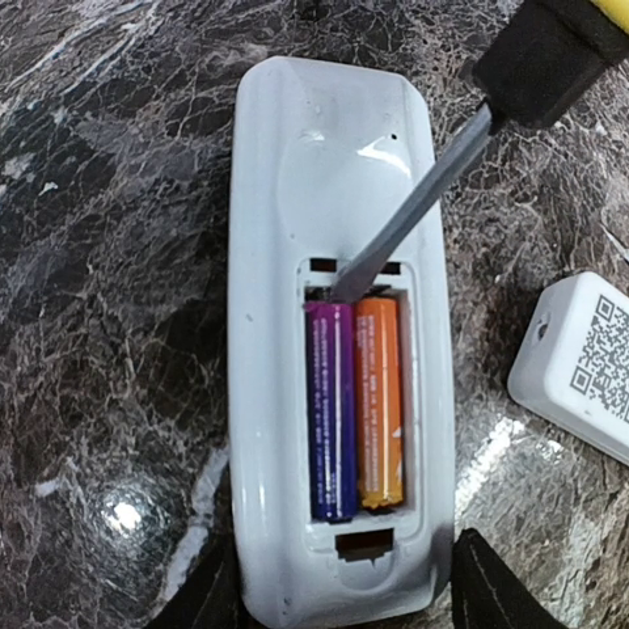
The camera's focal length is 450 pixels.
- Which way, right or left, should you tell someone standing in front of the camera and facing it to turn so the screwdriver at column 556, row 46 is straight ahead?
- left
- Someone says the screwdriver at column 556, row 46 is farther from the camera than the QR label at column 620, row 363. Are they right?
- no
